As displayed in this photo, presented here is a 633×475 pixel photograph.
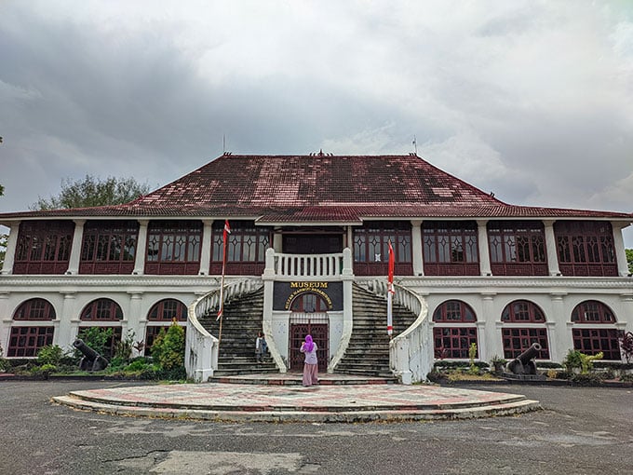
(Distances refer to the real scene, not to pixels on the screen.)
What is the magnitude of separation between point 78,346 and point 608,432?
51.7 ft

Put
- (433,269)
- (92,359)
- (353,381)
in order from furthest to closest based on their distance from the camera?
(433,269) > (92,359) > (353,381)

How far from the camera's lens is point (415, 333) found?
46.0ft

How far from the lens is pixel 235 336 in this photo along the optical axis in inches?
619

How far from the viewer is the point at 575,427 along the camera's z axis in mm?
7754

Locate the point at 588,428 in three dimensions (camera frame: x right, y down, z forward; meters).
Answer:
(4.64, 3.26, 7.63)

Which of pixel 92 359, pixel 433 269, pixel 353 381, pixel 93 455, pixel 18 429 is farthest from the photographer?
pixel 433 269

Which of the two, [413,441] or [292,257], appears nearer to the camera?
[413,441]

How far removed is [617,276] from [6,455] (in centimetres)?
2158

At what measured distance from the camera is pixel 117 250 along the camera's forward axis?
66.0 feet

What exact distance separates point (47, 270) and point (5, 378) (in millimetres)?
5655

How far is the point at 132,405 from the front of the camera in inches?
338

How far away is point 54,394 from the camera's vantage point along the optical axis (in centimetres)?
1140

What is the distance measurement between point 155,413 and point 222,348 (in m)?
6.99

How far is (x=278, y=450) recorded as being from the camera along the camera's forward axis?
19.0ft

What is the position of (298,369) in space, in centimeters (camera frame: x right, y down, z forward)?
(-64, 466, 1584)

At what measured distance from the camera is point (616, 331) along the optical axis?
61.0 ft

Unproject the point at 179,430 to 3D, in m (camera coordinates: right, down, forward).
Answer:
(-2.12, 2.98, 6.91)

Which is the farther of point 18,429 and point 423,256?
point 423,256

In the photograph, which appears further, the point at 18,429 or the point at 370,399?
the point at 370,399

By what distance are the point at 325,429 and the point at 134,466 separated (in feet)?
10.1

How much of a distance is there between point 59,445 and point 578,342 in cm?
1924

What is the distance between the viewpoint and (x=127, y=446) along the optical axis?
5875 millimetres
